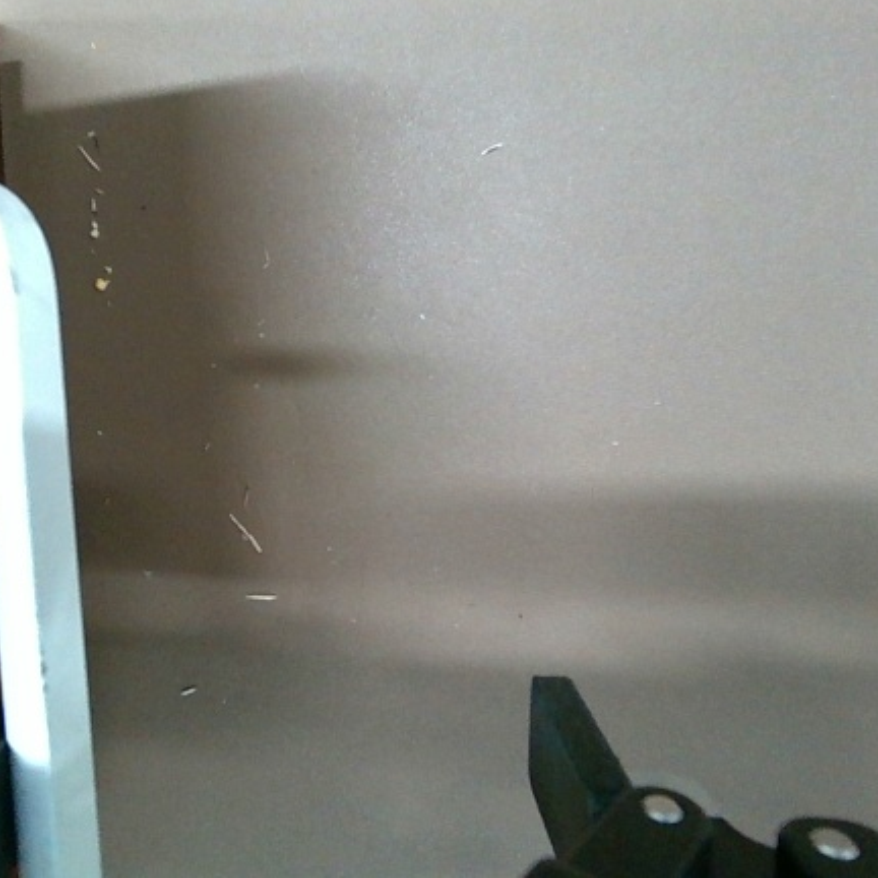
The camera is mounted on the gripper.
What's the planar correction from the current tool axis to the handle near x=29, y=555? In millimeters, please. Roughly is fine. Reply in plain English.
Just 38 millimeters left and 42 millimeters up.
